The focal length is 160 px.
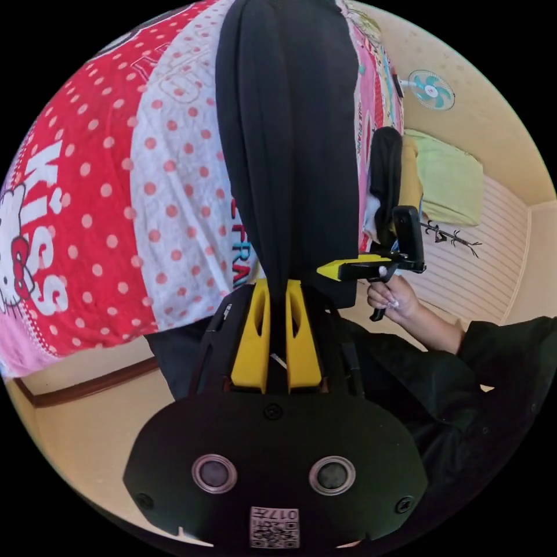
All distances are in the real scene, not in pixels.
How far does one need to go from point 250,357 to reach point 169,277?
0.330ft

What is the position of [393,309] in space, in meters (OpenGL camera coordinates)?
(0.199, -0.043, -0.252)

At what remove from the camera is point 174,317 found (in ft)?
0.47

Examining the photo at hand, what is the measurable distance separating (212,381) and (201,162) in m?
0.14

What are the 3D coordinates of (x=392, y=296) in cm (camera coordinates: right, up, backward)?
(17.8, -1.8, -22.9)

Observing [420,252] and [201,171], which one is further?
[420,252]

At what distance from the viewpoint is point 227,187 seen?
12.4cm

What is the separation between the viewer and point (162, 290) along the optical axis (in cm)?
11.6

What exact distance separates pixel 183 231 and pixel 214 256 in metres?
0.04

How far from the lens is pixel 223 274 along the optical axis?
0.16 m

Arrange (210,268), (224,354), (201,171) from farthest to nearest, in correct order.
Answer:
(210,268) → (201,171) → (224,354)

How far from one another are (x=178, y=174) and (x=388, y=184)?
467mm

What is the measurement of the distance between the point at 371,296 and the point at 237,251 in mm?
225

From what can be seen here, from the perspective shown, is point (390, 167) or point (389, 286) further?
point (390, 167)

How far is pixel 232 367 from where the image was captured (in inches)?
2.60

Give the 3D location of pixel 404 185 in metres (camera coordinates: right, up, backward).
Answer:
(0.341, 0.276, -0.329)

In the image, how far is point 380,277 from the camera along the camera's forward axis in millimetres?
188

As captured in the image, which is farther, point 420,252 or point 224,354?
point 420,252

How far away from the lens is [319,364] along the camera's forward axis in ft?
0.22

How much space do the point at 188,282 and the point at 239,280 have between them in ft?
0.19

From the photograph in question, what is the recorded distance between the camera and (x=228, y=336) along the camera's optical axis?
0.256 ft

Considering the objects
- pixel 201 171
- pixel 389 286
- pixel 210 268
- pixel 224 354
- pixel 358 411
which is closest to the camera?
pixel 358 411

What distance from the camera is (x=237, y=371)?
64 millimetres
